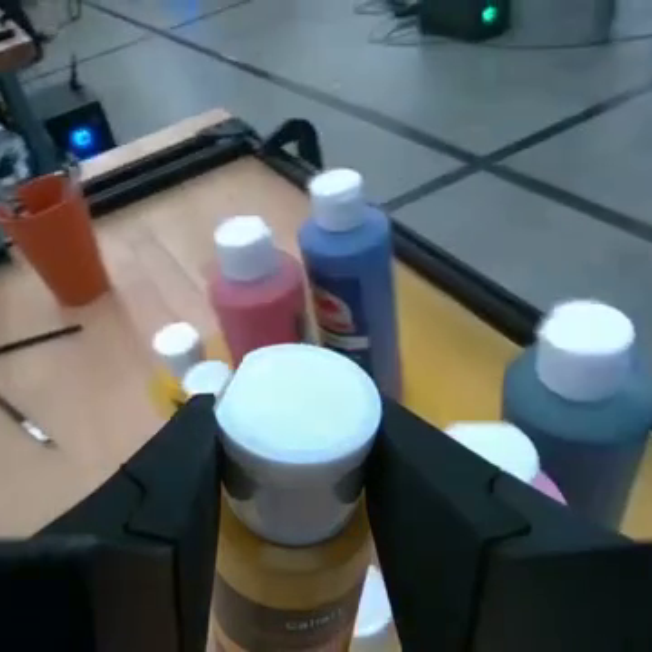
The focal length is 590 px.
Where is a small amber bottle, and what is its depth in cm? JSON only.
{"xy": [297, 410], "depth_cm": 9.4}
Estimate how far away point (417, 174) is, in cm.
227.6
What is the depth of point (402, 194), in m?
2.187
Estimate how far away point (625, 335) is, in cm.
18.4
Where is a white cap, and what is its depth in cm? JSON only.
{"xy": [587, 335], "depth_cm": 18.7}
